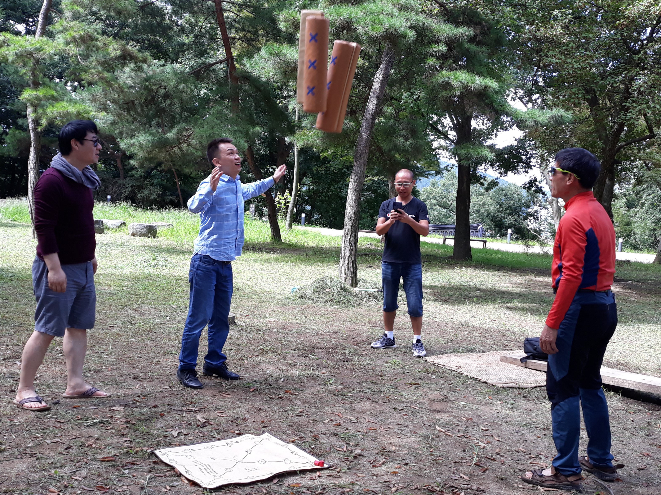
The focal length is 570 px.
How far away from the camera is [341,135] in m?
12.7

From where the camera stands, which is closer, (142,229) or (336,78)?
(336,78)

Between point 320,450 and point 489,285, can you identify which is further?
point 489,285

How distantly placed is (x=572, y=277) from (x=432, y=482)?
1296 mm

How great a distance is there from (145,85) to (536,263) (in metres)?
12.6

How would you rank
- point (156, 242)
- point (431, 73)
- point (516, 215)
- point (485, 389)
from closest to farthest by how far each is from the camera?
1. point (485, 389)
2. point (431, 73)
3. point (156, 242)
4. point (516, 215)

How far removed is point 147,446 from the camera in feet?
10.7

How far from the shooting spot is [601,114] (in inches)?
525

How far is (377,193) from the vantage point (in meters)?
33.6

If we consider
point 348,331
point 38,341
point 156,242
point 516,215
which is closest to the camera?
point 38,341

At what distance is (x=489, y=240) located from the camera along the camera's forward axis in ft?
114

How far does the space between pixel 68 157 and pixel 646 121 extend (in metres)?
13.2

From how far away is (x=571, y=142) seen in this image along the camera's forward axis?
51.9 feet

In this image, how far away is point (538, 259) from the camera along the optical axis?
758 inches

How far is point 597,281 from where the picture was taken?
2.92 meters

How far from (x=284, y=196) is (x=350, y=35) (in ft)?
60.7

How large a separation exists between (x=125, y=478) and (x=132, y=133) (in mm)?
13597

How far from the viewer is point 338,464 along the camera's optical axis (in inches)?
125

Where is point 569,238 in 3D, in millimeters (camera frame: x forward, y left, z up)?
(2892, -1216, 46)

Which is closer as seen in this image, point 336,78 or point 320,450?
point 336,78

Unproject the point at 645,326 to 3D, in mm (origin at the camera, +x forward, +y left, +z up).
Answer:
(8439, -4660, -1175)

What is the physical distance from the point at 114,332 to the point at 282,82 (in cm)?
575

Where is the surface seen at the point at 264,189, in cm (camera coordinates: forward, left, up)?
(474, 55, 49)
